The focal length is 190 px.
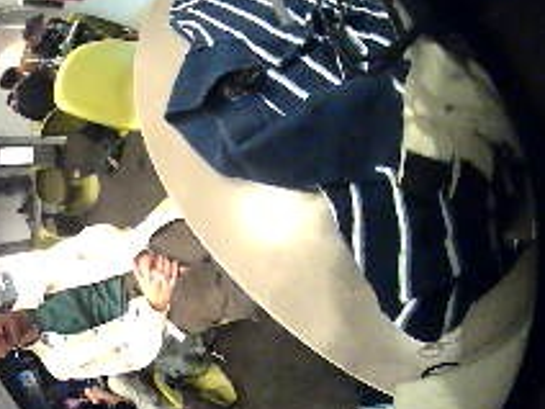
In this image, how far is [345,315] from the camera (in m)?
0.139

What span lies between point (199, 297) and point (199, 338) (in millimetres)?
846

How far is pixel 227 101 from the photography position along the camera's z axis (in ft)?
0.576

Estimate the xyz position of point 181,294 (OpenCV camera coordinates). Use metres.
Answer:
(-0.198, 0.203, 0.369)

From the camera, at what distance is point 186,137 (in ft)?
0.636

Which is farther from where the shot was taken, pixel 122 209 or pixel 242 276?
pixel 122 209

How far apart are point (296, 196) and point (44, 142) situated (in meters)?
5.973

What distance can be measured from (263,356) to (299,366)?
0.742ft

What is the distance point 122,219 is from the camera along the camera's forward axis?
154.8 cm

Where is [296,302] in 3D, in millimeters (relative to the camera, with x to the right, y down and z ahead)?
(25, 79, 153)

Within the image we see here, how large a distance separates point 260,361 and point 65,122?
2.477 m

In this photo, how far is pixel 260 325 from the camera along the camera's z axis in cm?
97.5

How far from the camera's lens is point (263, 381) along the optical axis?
0.911 meters

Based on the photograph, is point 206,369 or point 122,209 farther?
point 122,209

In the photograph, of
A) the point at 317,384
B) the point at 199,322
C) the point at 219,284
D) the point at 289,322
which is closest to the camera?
the point at 289,322

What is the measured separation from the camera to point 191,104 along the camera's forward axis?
176 millimetres

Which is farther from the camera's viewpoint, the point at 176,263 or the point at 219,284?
the point at 176,263

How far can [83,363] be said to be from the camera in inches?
9.88

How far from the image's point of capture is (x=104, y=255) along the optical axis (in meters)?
0.427

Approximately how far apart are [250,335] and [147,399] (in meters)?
0.729

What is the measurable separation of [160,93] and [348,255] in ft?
0.978

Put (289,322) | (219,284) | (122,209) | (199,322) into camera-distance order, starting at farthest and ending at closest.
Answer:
(122,209), (199,322), (219,284), (289,322)

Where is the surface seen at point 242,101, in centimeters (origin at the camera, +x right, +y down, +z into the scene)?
(-2.0, -9.4, 17.1)
